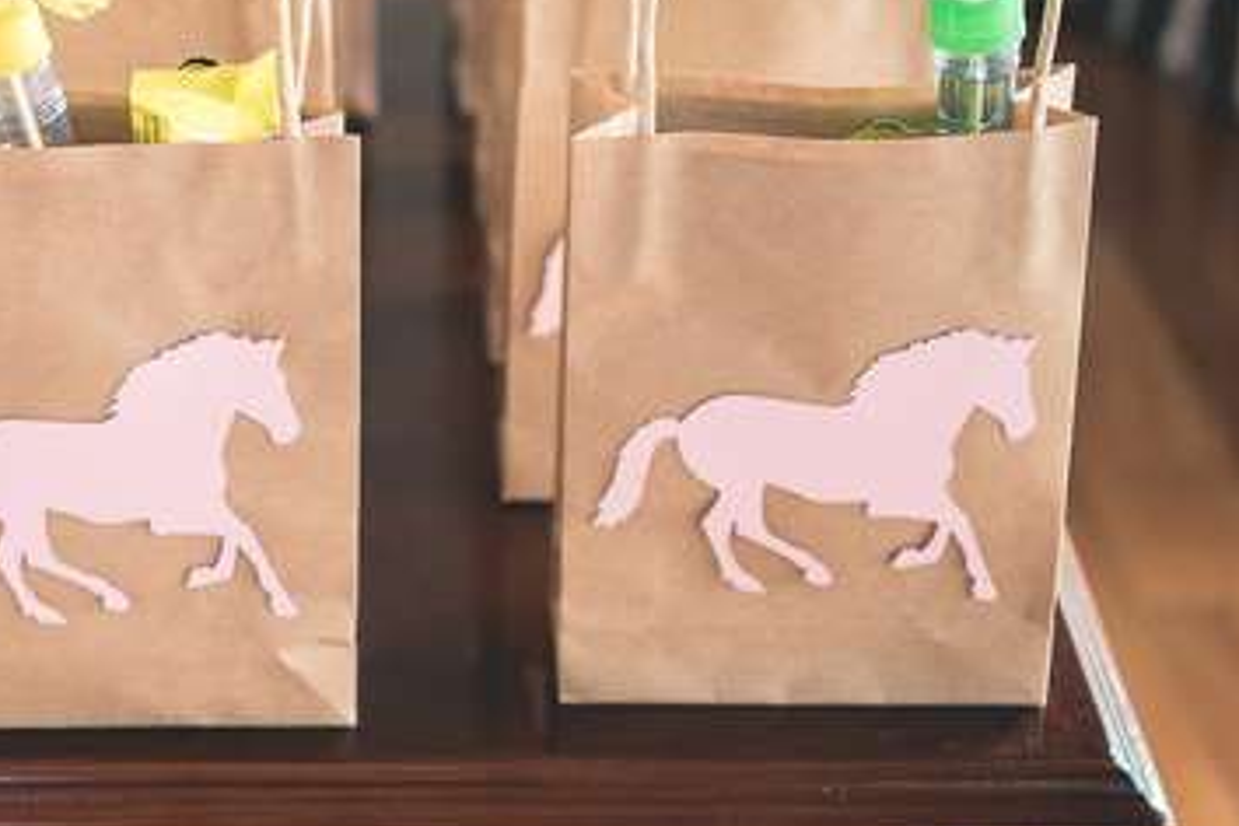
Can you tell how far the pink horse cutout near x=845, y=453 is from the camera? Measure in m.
Depth: 1.27 m.
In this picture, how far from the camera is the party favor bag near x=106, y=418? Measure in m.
The party favor bag near x=106, y=418 sits about 1.27 m away.
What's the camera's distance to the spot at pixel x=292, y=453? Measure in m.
1.28 m or so.
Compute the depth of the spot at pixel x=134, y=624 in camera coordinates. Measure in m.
That's 1.30 m.
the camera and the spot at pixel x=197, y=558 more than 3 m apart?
No.
